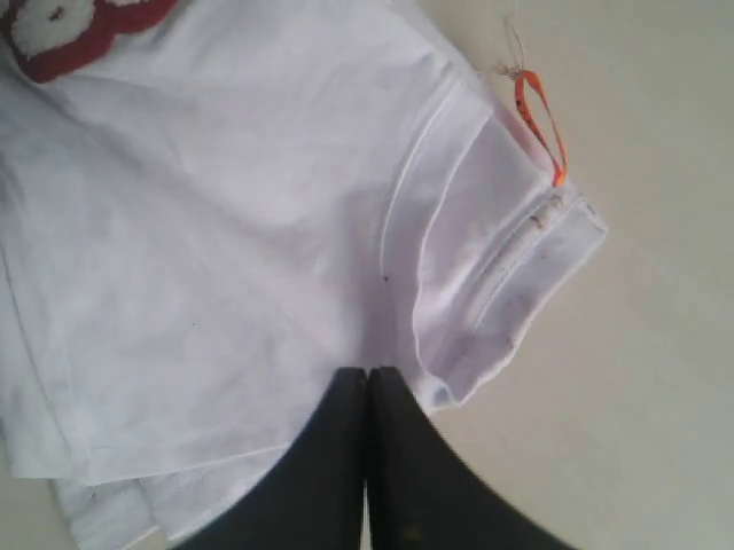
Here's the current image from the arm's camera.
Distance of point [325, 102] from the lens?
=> 22.4 centimeters
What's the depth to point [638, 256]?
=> 24.8 centimeters
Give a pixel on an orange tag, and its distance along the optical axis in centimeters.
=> [541, 120], 25.2 centimeters
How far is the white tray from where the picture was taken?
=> white tray not found
